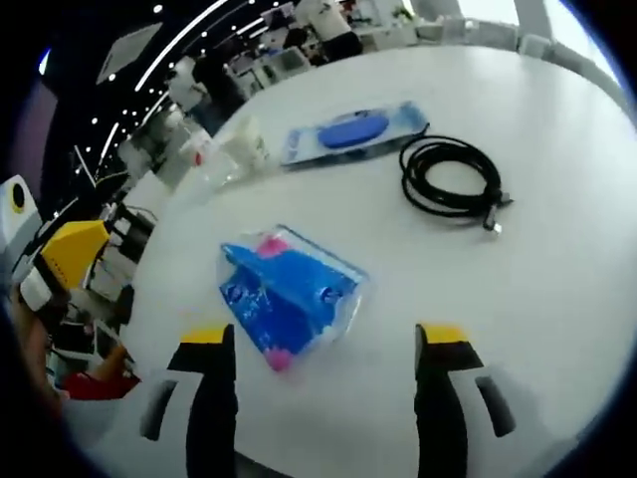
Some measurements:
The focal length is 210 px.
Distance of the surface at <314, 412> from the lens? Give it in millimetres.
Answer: 116 millimetres
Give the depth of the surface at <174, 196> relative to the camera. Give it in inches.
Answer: 19.2 inches
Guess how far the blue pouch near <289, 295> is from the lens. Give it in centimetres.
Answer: 14.7 centimetres
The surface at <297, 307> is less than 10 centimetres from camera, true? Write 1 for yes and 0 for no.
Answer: 0
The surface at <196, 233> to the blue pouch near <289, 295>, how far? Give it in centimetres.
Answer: 25.4 centimetres
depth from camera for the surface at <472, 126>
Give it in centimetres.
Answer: 20.8 centimetres
